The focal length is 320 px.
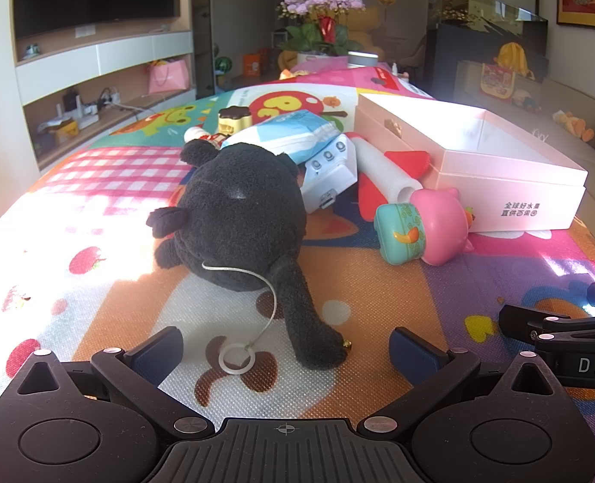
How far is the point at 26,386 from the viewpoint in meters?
0.06

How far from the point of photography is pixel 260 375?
13.6 centimetres

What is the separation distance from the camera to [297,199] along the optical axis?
171 millimetres

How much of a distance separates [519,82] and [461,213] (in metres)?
2.18

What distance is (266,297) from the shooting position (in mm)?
176

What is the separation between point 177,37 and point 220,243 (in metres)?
2.64

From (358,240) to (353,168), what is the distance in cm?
5.4

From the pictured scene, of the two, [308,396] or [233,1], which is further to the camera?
[233,1]

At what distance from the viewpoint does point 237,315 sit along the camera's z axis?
0.17m

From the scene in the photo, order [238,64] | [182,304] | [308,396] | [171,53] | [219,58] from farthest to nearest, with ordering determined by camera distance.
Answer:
[238,64] → [219,58] → [171,53] → [182,304] → [308,396]

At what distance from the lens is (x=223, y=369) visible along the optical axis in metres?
0.14

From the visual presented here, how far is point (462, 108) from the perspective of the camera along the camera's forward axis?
365 millimetres

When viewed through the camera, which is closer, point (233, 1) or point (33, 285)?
point (33, 285)

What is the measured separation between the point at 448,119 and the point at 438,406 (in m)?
0.40

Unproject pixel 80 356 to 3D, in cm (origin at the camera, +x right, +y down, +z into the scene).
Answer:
(-11.4, 6.0, 13.3)

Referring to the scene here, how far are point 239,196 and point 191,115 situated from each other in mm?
356

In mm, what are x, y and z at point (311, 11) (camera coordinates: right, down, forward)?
(75, -1057, 1198)

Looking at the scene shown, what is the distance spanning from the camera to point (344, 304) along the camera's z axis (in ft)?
0.57

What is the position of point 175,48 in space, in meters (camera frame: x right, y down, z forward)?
(-0.936, -1.525, 2.060)

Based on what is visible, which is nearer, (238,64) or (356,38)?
(356,38)

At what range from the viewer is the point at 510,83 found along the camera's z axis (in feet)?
4.93

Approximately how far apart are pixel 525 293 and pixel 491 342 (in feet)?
0.21

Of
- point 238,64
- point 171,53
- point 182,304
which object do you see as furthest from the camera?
point 238,64
